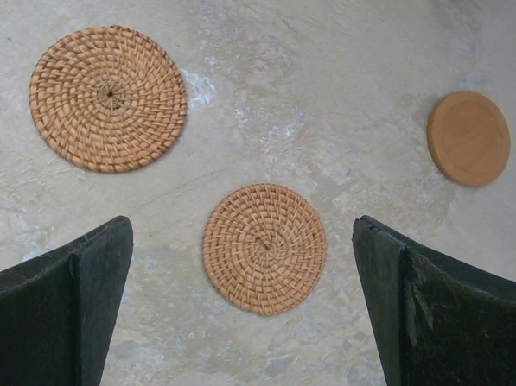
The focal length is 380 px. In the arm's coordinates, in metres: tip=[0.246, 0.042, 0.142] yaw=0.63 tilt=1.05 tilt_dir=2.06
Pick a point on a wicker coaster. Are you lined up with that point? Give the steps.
Wicker coaster: pixel (108, 91)
Spot straight below the gripper: (202, 229)
Gap right in the picture ≈ -0.070 m
Gap up in the picture ≈ 0.096 m
Picture right, in the arm's axes = (cos(yaw), sin(yaw)) = (cos(0.63), sin(0.63)) = (0.808, 0.589)
Picture up, in the arm's axes = (-sin(yaw), cos(yaw)) = (-0.589, 0.808)
Move = gap right × picture right + gap up × picture up = -0.070 × (0.808, 0.589) + 0.096 × (-0.589, 0.808) = (-0.113, 0.036) m
New position = tip + move = (0.246, 0.042) + (-0.113, 0.036) = (0.133, 0.078) m
Length of the move = √((-0.113)² + 0.036²) = 0.119 m
Lined up (within 0.02 m)? 0.119 ≥ 0.02, so no
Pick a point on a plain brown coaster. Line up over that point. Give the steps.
Plain brown coaster: pixel (467, 123)
Spot straight below the gripper: (202, 229)
Gap right in the picture ≈ 0.243 m
Gap up in the picture ≈ 0.097 m
Picture right, in the arm's axes = (cos(yaw), sin(yaw)) = (cos(0.63), sin(0.63)) = (0.808, 0.589)
Picture up, in the arm's axes = (-sin(yaw), cos(yaw)) = (-0.589, 0.808)
Move = gap right × picture right + gap up × picture up = 0.243 × (0.808, 0.589) + 0.097 × (-0.589, 0.808) = (0.139, 0.222) m
New position = tip + move = (0.246, 0.042) + (0.139, 0.222) = (0.385, 0.264) m
Length of the move = √(0.139² + 0.222²) = 0.262 m
Lined up before moving (within 0.02 m)? 0.262 ≥ 0.02, so no
